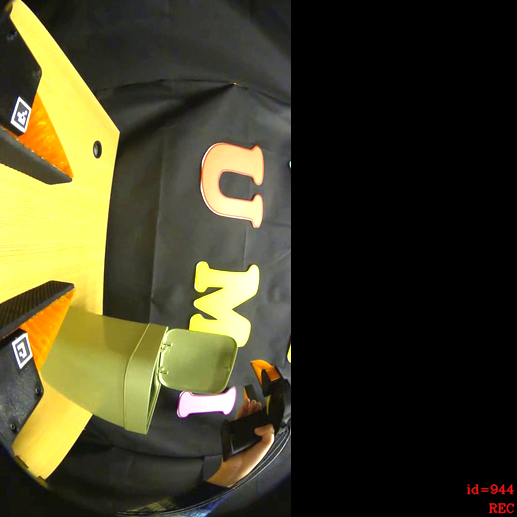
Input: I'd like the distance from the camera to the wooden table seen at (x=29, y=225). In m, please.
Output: Close to 0.282 metres.
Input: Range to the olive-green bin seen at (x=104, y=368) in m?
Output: 0.261 metres.
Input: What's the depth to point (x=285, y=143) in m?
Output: That's 0.486 metres.
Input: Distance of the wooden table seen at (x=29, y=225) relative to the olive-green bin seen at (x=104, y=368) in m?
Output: The distance is about 0.268 metres.
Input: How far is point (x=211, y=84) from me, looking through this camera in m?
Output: Looks like 0.473 metres.
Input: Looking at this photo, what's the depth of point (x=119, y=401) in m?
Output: Roughly 0.246 metres from the viewpoint.
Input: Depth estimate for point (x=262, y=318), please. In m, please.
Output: It's 0.650 metres away.
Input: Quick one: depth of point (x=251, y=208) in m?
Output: Roughly 0.577 metres from the viewpoint.
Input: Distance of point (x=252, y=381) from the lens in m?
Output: Roughly 0.691 metres.
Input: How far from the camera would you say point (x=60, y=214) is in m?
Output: About 0.365 metres from the camera.
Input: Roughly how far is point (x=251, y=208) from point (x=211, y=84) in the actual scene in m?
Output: 0.486 metres
